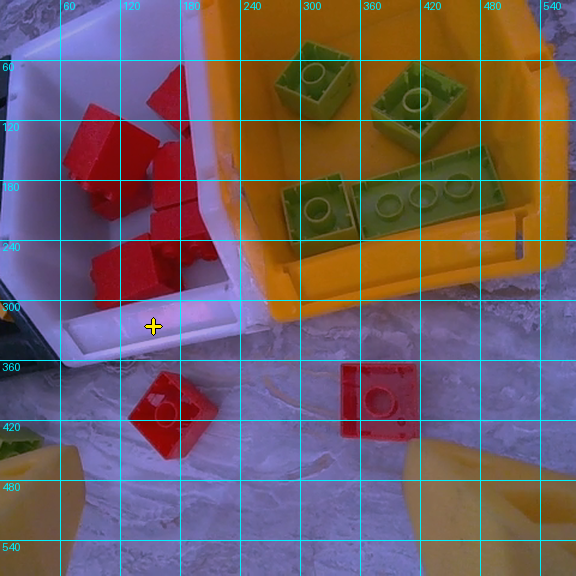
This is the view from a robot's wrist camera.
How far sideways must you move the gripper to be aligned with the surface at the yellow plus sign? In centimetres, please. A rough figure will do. 4 cm left
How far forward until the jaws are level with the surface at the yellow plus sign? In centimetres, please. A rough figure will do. 13 cm
